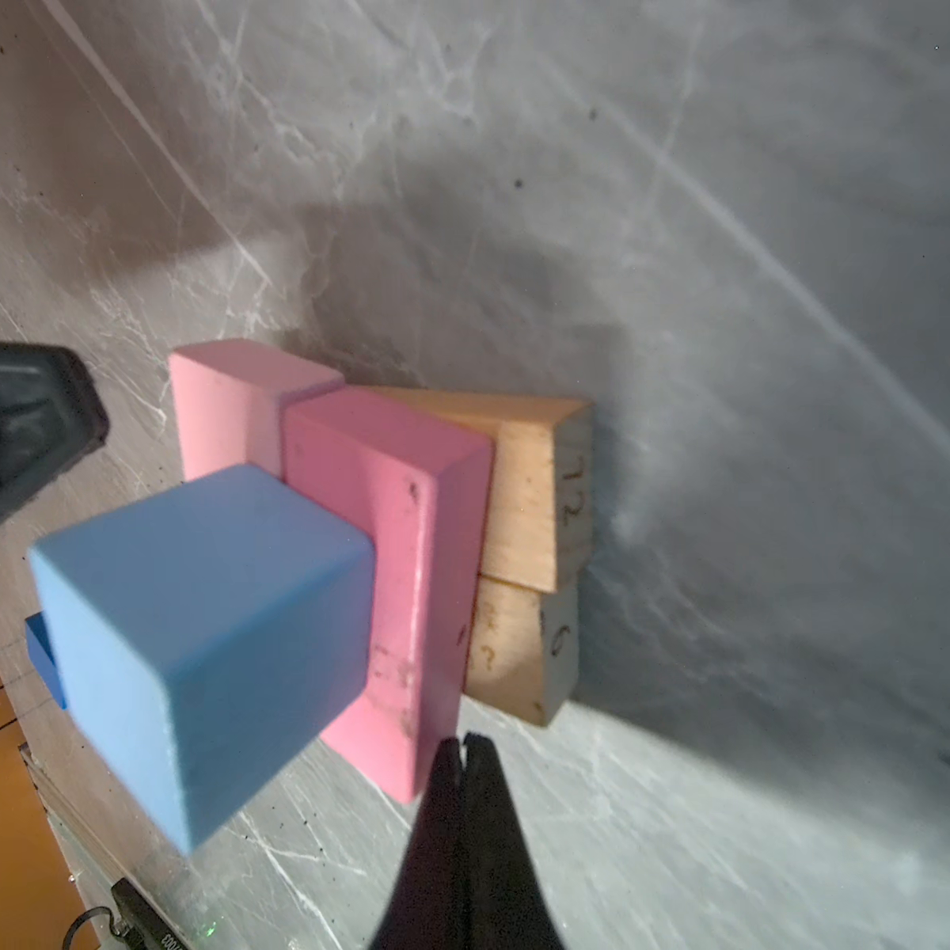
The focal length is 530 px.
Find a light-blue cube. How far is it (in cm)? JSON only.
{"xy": [208, 626], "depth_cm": 5.7}
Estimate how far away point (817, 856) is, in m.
0.08
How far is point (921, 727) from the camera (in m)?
0.07
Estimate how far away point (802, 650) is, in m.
0.07
